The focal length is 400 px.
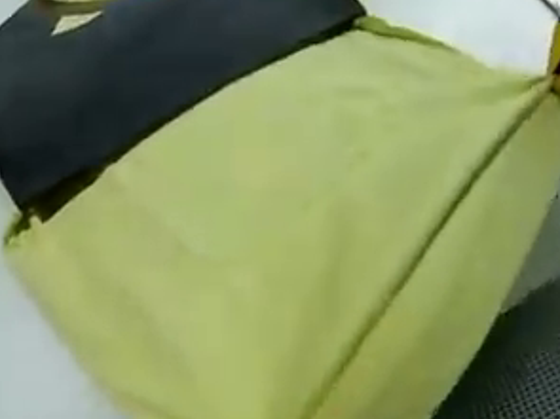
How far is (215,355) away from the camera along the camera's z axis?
0.151 m

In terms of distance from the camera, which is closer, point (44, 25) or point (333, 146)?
point (333, 146)

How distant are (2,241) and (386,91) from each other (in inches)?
9.94

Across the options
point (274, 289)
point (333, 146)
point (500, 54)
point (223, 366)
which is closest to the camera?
point (223, 366)

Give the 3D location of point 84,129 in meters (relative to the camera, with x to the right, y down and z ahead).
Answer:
(-0.115, -0.052, 0.219)

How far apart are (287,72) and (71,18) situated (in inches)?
6.92

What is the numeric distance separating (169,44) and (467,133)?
0.663 feet

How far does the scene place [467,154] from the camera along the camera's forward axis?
201mm

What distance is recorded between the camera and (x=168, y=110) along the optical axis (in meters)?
0.239

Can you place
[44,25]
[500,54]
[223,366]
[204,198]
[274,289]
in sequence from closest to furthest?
1. [223,366]
2. [274,289]
3. [204,198]
4. [44,25]
5. [500,54]

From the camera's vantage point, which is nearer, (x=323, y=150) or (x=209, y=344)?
(x=209, y=344)

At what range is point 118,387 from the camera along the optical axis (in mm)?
157

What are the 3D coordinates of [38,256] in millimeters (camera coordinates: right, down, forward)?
(-125, 20, 182)

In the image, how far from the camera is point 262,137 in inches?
8.93

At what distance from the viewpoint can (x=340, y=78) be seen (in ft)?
0.878

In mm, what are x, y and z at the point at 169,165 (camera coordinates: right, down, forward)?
(-59, -25, 215)

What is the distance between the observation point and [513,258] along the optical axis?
0.541 feet

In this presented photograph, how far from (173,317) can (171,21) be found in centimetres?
22.1

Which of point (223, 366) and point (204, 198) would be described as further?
point (204, 198)

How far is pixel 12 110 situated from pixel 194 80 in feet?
0.395

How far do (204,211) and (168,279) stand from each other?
4.0 centimetres

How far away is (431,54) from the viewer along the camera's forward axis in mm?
295

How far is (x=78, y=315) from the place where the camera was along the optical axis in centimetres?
16.9
